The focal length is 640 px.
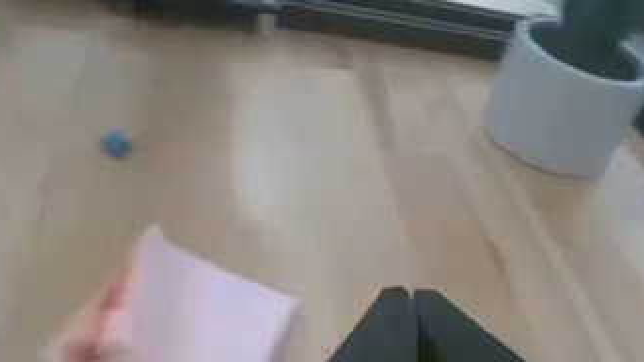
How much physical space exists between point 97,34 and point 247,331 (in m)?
0.281

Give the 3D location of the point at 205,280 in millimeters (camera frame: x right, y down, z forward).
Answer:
(-51, 44, 281)

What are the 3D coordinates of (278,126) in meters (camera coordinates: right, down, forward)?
(-0.027, -0.034, 0.411)

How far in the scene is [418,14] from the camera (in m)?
0.586

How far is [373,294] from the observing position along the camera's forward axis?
1.008ft

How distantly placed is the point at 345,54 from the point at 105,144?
0.226 meters

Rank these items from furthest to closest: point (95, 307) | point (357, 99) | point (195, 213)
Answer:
point (357, 99) > point (195, 213) > point (95, 307)

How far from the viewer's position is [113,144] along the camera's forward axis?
13.98 inches

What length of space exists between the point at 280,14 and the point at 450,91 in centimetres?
14.8

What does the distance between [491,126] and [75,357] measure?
12.75 inches

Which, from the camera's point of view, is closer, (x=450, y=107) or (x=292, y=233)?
(x=292, y=233)

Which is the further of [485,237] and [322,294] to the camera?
[485,237]

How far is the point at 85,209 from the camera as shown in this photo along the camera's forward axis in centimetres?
31.4

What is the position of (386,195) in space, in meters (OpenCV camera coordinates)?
(0.038, 0.009, 0.375)

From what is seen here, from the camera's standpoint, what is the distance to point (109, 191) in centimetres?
32.7

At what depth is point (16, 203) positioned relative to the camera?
307 millimetres

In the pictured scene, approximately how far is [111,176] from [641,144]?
39.9cm

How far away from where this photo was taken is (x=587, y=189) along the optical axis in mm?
428

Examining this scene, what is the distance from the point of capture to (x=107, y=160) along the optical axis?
1.141 ft

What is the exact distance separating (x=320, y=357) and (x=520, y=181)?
8.39 inches

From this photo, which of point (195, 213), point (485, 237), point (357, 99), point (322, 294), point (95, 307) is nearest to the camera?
point (95, 307)

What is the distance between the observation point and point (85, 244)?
295 mm

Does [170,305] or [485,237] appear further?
[485,237]
